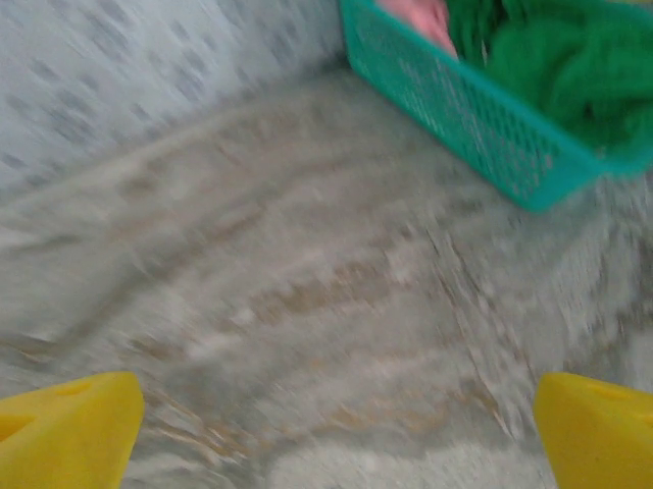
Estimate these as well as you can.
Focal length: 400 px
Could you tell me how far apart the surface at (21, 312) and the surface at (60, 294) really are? 1.0 inches
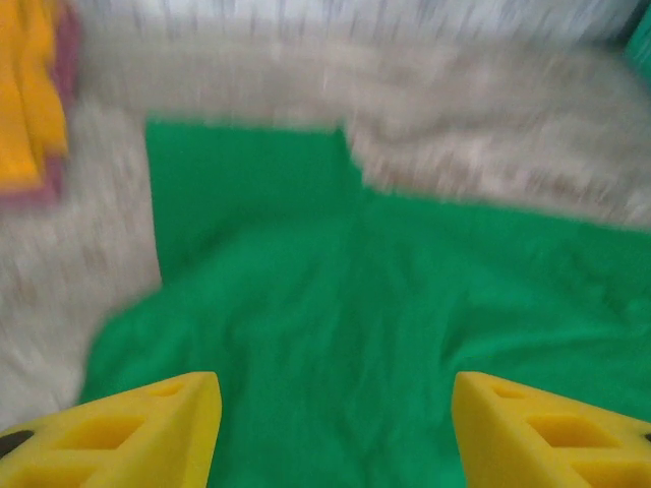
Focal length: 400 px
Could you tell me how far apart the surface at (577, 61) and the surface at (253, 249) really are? 20.0 inches
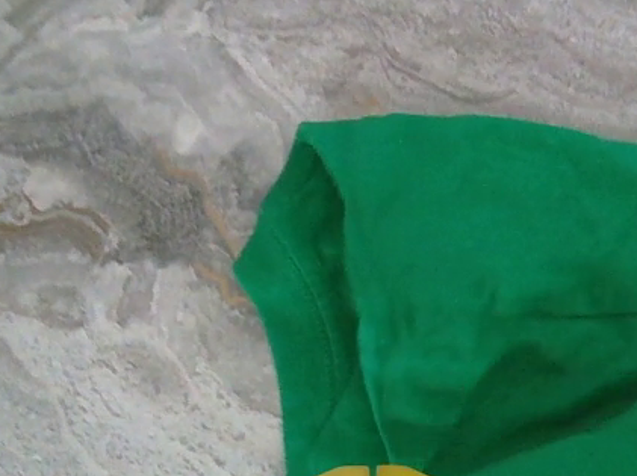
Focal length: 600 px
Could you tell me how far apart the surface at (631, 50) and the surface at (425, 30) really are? 3.1 inches
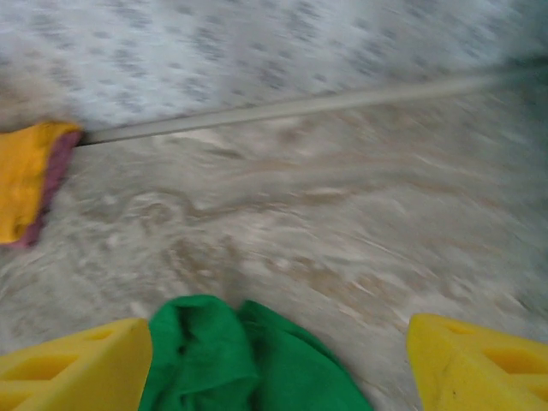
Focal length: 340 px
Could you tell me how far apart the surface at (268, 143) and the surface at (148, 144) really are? 7.8 inches
